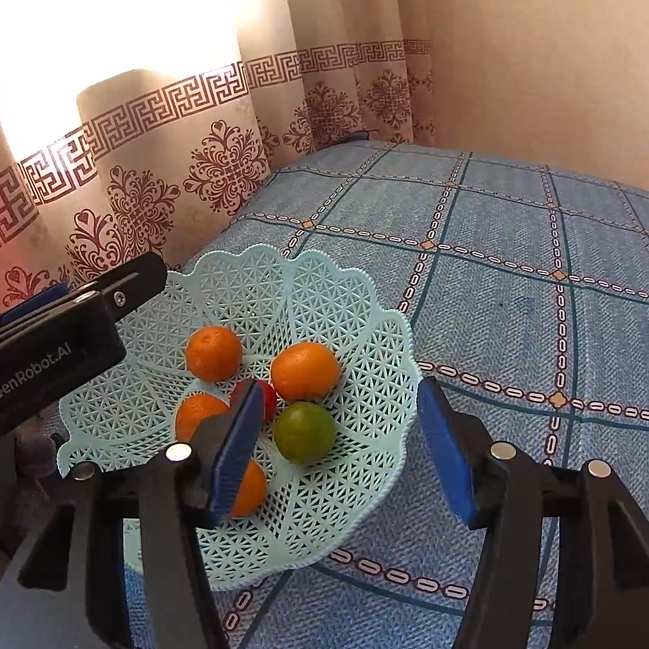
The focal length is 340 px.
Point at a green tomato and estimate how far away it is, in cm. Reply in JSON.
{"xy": [304, 431], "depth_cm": 16.4}
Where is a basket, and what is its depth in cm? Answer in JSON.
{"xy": [376, 331], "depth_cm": 19.8}
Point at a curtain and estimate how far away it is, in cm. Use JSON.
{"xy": [148, 164], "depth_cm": 37.3}
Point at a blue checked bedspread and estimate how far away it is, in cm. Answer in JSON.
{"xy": [510, 263], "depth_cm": 28.3}
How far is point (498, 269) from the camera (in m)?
0.278
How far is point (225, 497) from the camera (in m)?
0.068
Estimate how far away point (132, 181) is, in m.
0.360
